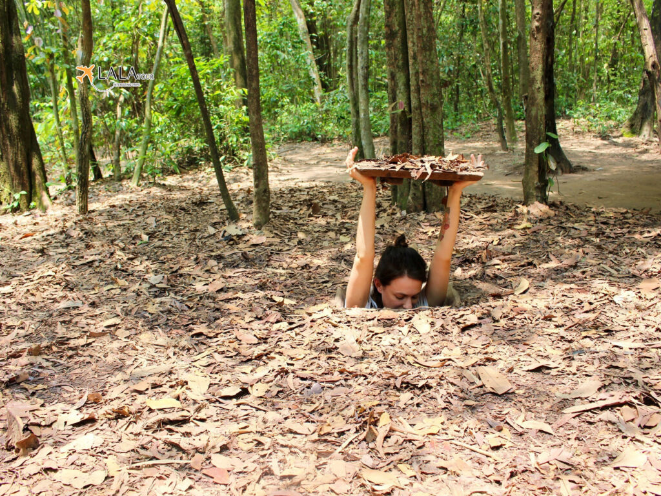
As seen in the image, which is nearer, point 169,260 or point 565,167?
point 169,260

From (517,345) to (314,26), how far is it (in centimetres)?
1733

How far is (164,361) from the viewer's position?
321 centimetres

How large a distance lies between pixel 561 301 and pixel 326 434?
6.52 ft

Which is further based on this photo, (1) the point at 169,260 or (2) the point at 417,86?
(2) the point at 417,86

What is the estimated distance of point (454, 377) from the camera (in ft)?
9.41

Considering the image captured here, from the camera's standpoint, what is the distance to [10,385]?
2953 millimetres

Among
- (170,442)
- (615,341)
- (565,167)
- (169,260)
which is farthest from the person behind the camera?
(565,167)

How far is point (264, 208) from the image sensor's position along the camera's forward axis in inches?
232

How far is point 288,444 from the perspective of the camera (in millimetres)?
2436

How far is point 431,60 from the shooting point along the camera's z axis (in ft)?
19.5

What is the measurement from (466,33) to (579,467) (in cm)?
1518

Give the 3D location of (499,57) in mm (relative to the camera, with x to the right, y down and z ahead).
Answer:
(5160, -5808, 16547)

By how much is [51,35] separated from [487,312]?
25.8ft

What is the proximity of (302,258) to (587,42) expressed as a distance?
1584cm

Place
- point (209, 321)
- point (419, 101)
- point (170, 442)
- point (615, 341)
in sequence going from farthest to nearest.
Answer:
point (419, 101) → point (209, 321) → point (615, 341) → point (170, 442)

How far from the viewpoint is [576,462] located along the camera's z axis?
2213mm

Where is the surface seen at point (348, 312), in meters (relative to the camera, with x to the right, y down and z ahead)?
(0.13, 0.44, 3.72)

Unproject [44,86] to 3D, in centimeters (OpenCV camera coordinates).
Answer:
(-581, -328, 1103)

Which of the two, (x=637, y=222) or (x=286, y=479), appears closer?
(x=286, y=479)

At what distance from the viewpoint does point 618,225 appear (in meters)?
5.30

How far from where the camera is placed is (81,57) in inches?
268

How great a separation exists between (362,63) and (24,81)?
467 cm
